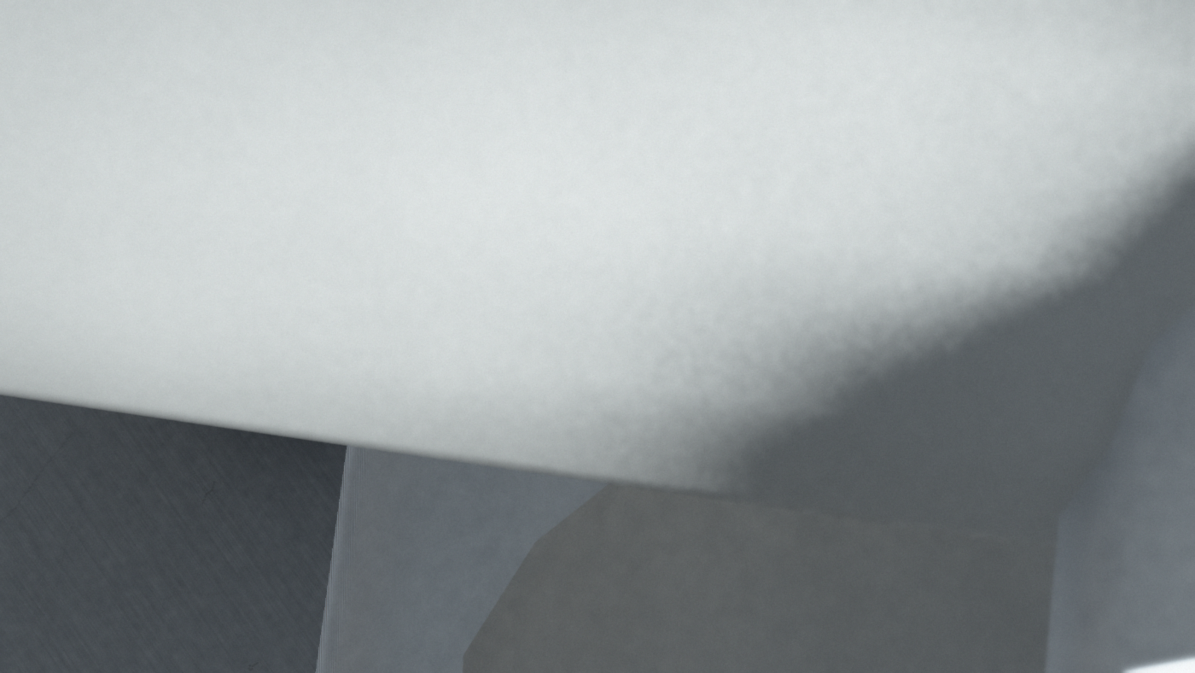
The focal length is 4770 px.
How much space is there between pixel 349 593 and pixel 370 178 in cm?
25.2

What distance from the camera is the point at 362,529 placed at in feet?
2.042

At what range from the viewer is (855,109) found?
14.43 inches

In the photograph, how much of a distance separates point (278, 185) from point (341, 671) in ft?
0.814

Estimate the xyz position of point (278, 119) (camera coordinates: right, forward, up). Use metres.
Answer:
(-0.025, 0.373, 0.017)

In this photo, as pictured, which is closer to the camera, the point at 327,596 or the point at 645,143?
the point at 645,143

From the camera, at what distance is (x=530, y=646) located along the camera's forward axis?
570 millimetres

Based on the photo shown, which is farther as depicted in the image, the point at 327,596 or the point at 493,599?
the point at 327,596

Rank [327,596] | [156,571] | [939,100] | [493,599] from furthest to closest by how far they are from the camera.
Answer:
1. [156,571]
2. [327,596]
3. [493,599]
4. [939,100]

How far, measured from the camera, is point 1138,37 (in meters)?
0.364

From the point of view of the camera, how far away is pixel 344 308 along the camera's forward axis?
380 millimetres

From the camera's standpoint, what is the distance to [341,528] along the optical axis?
63.9 centimetres

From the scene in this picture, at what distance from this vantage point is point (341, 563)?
0.632 meters

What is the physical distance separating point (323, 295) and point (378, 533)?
241 millimetres

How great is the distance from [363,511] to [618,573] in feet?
0.296

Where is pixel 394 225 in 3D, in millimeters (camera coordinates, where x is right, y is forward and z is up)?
(-16, 375, 9)

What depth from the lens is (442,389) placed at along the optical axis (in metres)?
0.386

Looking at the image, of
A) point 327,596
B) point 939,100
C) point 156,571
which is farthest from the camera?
point 156,571

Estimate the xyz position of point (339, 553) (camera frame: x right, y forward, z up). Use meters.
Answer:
(-0.034, 0.636, -0.029)

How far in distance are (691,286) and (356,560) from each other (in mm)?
254

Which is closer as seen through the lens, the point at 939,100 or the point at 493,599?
the point at 939,100

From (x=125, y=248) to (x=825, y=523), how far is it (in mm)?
114

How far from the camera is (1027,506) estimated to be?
384mm
